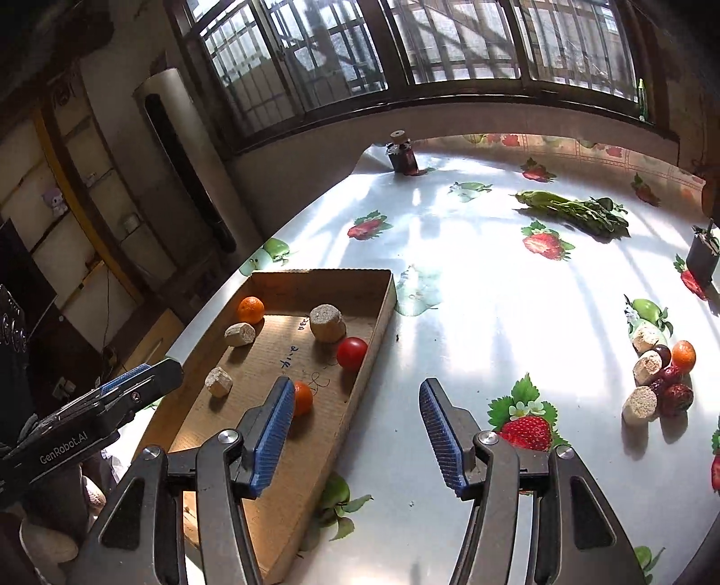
Query: Say the depth of the surface at x=230, y=509.
Result: approx. 0.048 m
Query: Say the depth of the surface at x=508, y=315.
Result: approx. 0.230 m
Query: Say the depth of the surface at x=363, y=87.
Result: approx. 1.085 m
Query: Say the depth of the surface at x=212, y=247.
Result: approx. 1.756 m
Query: Say the depth of the surface at x=218, y=185.
Result: approx. 1.545 m
Query: Say the depth of the surface at x=156, y=353.
Result: approx. 1.358 m
Query: The surface at x=298, y=396 — depth?
Result: approx. 0.211 m
Query: Roughly how far is the surface at x=212, y=247 from the surface at x=363, y=87 in the actual scene?
Result: approx. 1.440 m
